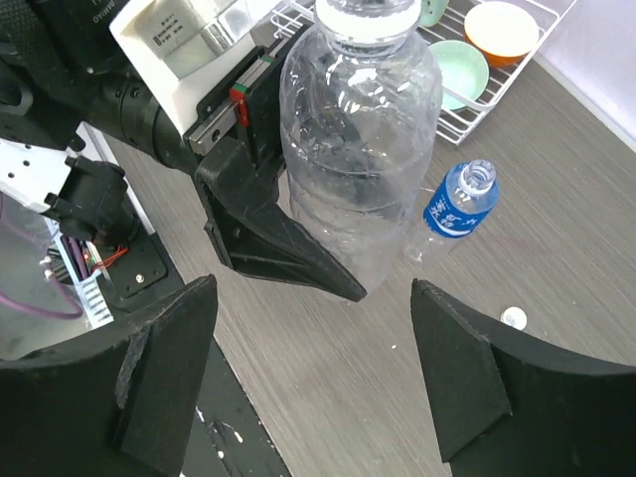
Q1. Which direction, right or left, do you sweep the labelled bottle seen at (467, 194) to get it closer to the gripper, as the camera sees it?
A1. left

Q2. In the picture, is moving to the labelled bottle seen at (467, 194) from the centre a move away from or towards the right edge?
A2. towards

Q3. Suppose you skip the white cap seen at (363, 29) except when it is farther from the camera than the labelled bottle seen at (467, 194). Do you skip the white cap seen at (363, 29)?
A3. yes

